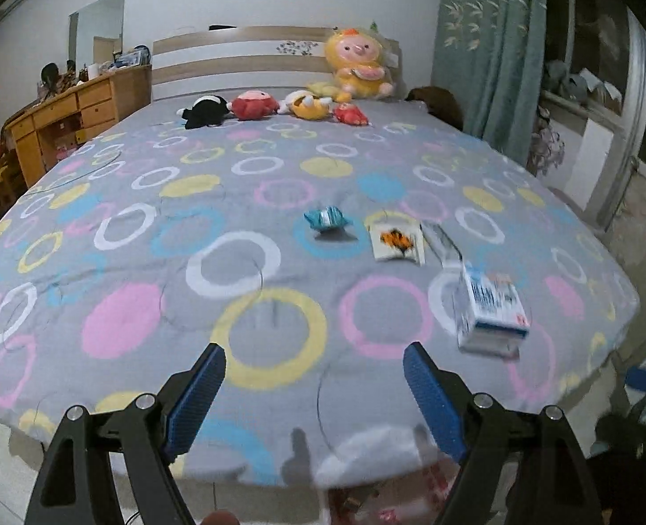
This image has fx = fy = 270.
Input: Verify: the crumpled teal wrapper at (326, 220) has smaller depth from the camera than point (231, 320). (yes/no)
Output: No
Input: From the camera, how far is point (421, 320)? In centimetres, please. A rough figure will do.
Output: 25 cm
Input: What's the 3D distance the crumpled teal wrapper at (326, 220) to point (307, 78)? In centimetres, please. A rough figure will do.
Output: 173 cm
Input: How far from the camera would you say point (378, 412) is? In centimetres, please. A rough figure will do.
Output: 18 cm
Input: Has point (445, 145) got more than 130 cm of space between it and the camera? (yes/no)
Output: No
